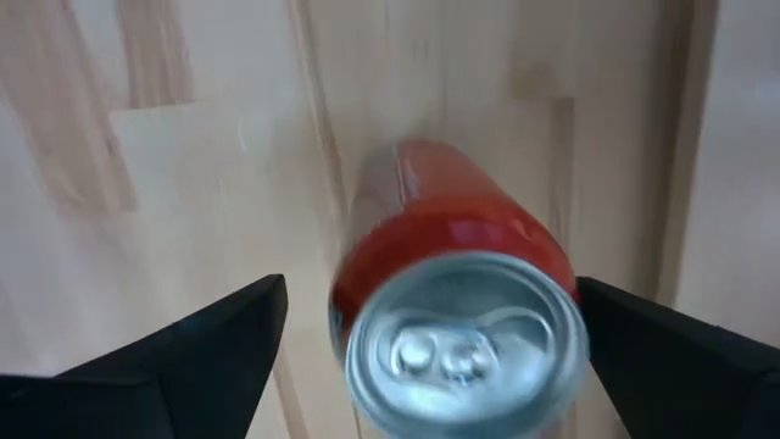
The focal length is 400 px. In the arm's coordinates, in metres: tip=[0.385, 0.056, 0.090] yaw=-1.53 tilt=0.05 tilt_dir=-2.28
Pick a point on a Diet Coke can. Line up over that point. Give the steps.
Diet Coke can: pixel (458, 335)
Going straight down, the gripper lands at: (430, 292)
Gap right in the picture ≈ 0.005 m
Gap up in the picture ≈ 0.000 m
Picture right, in the arm's axes = (cos(yaw), sin(yaw)) = (cos(-1.53), sin(-1.53)) = (0.041, -0.999)
Picture up, in the arm's axes = (-sin(yaw), cos(yaw)) = (0.999, 0.041)
Move = gap right · picture right + gap up · picture up = 0.005 · (0.041, -0.999) + 0.000 · (0.999, 0.041) = (0.000, -0.005) m
Goal = tip + move = (0.385, 0.056) + (0.000, -0.005) = (0.385, 0.051) m
Distance to move = √(0.000² + (-0.005)²) = 0.005 m
Lined up before the move (within 0.02 m)? 0.005 < 0.02, so yes
